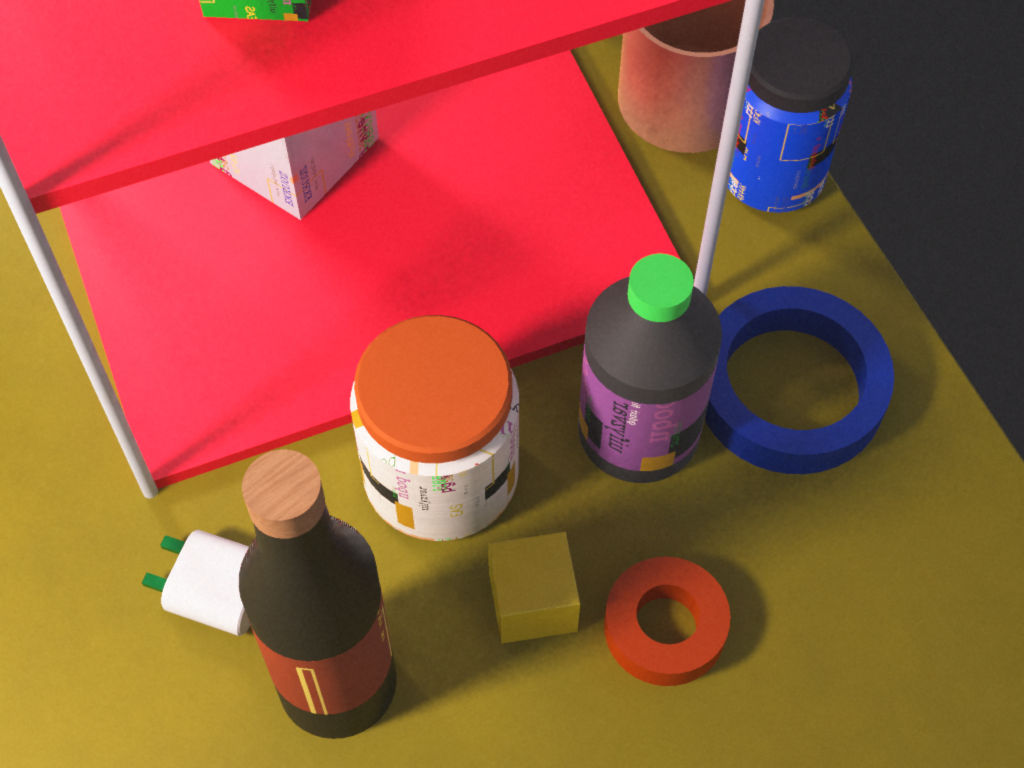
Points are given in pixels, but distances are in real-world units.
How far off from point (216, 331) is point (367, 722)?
0.243 meters

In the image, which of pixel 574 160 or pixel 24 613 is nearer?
pixel 24 613

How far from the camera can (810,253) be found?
3.120ft

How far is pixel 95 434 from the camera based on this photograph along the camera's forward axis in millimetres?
893

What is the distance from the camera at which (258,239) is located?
943 millimetres

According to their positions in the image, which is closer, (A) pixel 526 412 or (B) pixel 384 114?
(A) pixel 526 412

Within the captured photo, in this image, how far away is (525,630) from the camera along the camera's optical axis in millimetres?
824

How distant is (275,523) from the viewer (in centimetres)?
61.9

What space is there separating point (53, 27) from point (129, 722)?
1.129 feet

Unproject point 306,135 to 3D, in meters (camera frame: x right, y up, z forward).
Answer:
(-0.113, 0.137, 0.900)

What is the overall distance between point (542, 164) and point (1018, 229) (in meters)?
1.273

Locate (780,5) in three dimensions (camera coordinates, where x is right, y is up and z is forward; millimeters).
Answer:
(371, 523, 2255)

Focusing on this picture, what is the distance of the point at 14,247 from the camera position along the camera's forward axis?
95.2cm

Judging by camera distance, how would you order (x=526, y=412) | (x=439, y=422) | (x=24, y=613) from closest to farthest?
(x=439, y=422) → (x=24, y=613) → (x=526, y=412)

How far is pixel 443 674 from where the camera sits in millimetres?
827

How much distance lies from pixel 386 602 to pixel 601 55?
1.260 feet

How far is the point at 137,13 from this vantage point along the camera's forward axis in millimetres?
689
